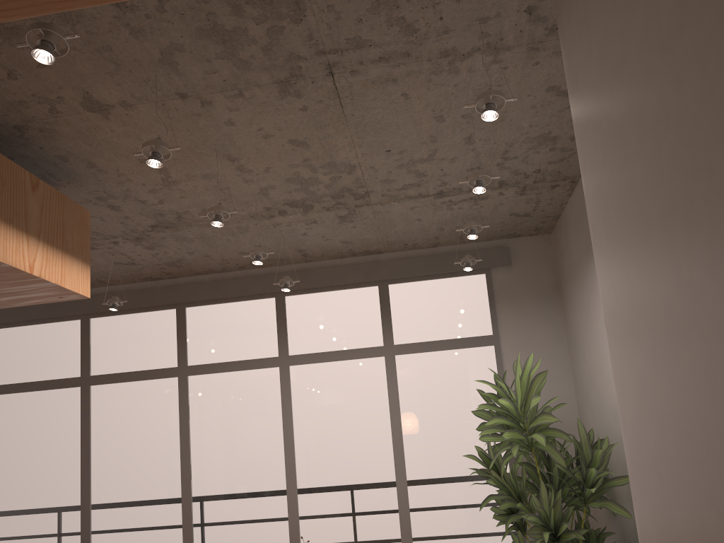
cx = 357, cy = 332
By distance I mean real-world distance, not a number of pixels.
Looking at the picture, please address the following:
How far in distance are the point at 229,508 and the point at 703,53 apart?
5530mm

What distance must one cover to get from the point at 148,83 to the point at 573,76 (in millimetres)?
2102

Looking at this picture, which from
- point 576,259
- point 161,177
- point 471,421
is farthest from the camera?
point 471,421

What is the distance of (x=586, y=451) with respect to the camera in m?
3.86

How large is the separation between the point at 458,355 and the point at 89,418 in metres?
3.66

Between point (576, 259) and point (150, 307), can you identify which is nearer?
point (576, 259)

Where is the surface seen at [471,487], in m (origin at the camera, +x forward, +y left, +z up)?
(5.57, -1.02, -1.39)

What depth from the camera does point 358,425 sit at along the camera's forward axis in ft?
19.0

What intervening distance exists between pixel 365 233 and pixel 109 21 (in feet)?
10.1

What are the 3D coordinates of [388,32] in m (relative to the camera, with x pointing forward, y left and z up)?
(2.83, -0.14, 1.36)

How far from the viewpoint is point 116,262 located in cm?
555

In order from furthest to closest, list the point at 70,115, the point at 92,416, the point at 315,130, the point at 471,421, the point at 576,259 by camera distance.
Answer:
1. the point at 92,416
2. the point at 471,421
3. the point at 576,259
4. the point at 315,130
5. the point at 70,115

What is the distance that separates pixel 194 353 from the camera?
6142 millimetres

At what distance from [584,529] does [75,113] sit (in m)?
3.81

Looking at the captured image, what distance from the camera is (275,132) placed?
11.9 feet

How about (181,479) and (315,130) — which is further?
(181,479)

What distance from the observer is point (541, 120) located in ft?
12.3

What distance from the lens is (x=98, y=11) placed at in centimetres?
255

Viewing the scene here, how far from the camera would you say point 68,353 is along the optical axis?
249 inches

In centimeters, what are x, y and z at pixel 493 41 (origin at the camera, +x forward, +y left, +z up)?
(295, -64, 138)

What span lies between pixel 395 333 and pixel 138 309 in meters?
2.60

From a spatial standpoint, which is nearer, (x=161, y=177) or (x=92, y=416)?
(x=161, y=177)

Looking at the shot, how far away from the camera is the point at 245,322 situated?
20.1 ft
